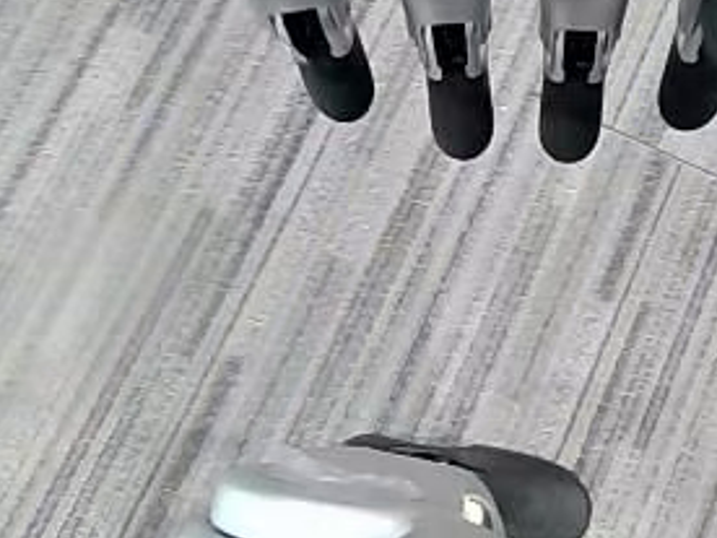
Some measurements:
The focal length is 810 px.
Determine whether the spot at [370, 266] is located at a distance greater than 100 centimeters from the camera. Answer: no
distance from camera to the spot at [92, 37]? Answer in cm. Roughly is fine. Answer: It's 65 centimeters away.
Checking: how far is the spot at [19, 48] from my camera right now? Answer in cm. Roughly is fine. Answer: Somewhere near 65 centimeters.
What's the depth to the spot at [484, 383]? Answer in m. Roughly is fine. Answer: It's roughly 0.55 meters from the lens.
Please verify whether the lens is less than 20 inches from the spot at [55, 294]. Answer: no
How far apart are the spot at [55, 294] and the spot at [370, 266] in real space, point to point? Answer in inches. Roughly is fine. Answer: Roughly 9 inches.
